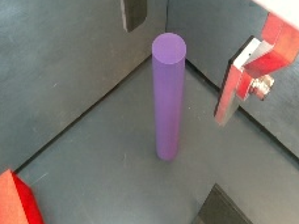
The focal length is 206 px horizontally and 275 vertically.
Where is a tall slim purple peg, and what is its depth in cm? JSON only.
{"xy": [169, 97], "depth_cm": 21.1}
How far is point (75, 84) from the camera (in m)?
0.323
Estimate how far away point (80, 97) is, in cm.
32.8
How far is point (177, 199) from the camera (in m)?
0.277
